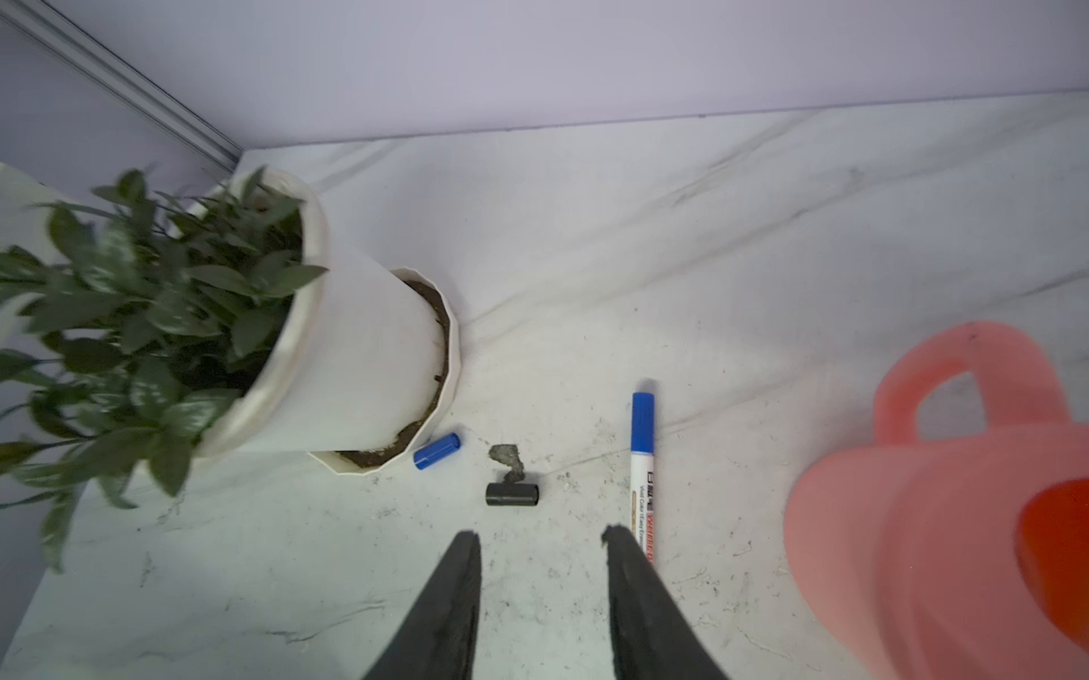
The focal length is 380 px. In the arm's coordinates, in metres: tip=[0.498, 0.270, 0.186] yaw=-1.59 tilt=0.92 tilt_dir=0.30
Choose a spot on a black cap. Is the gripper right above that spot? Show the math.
Black cap: pixel (512, 493)
Spot straight below the gripper: (633, 516)
Error right in the picture ≈ -0.076 m
Error up in the picture ≈ 0.013 m
Picture right, in the arm's axes = (cos(yaw), sin(yaw)) = (cos(-1.59), sin(-1.59)) = (-0.019, -1.000)
Picture up, in the arm's axes = (-sin(yaw), cos(yaw)) = (1.000, -0.019)
Move = error right × picture right + error up × picture up = -0.076 × (-0.019, -1.000) + 0.013 × (1.000, -0.019) = (0.014, 0.076) m
New position = tip + move = (0.498, 0.270) + (0.014, 0.076) = (0.512, 0.346) m
Distance to move = √(0.014² + 0.076²) = 0.077 m
Lined up (within 0.02 m)? 0.077 ≥ 0.02, so no
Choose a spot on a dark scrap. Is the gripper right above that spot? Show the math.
Dark scrap: pixel (506, 457)
Spot straight below the gripper: (633, 516)
Error right in the picture ≈ -0.086 m
Error up in the picture ≈ 0.035 m
Picture right, in the arm's axes = (cos(yaw), sin(yaw)) = (cos(-1.59), sin(-1.59)) = (-0.019, -1.000)
Picture up, in the arm's axes = (-sin(yaw), cos(yaw)) = (1.000, -0.019)
Move = error right × picture right + error up × picture up = -0.086 × (-0.019, -1.000) + 0.035 × (1.000, -0.019) = (0.037, 0.085) m
New position = tip + move = (0.498, 0.270) + (0.037, 0.085) = (0.535, 0.355) m
Distance to move = √(0.037² + 0.085²) = 0.093 m
Lined up (within 0.02 m)? 0.093 ≥ 0.02, so no
